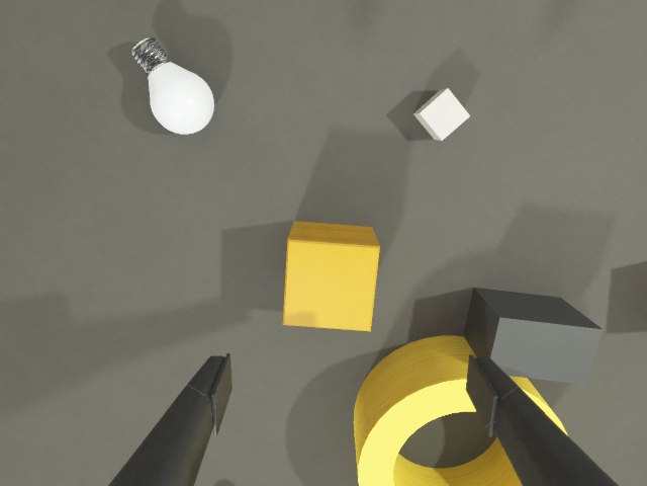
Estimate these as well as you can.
**How far away does the block at (331, 275) sit from the point where this was shot? Use centimetres.**
22.1 centimetres

**Is the bulb at (174, 90) at a shallower depth than the spot at pixel (31, 280)?**
yes

**Identify whichever of the spot at pixel (12, 452) and the spot at pixel (98, 75) lies farther from the camera.**
the spot at pixel (12, 452)

**Judging from the image, how far is the bulb at (174, 90) from the cube at (442, 114)? Use centimetres.**
12.9 centimetres

**How far does the camera sit from the cube at (442, 114)? Use centimetres.**
22.7 centimetres

